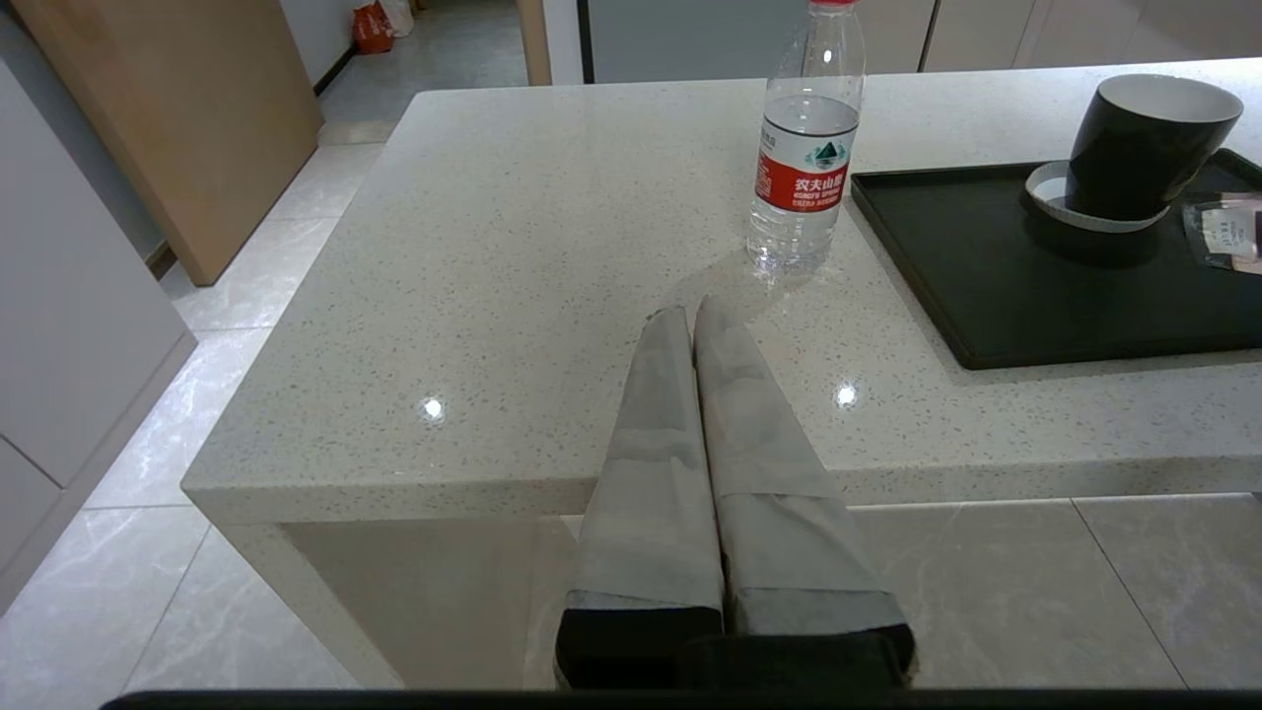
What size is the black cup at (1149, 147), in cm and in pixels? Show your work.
True size: about 11.1 cm
Opposite edges: (1121, 221), (1177, 77)
Size in pixels = sqrt((1177 - 1121)^2 + (221 - 77)^2) = 155 px
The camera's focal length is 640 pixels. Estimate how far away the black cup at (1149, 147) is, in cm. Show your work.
Distance = focal length * true size / size in pixels = 640 * 11.1 / 155 = 45.8 cm
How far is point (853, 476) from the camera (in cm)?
35.9
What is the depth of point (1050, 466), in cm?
35.5
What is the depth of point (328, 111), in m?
3.35
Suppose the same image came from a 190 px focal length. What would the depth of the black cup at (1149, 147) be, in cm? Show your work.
Distance = focal length * true size / size in pixels = 190 * 11.1 / 155 = 13.6 cm
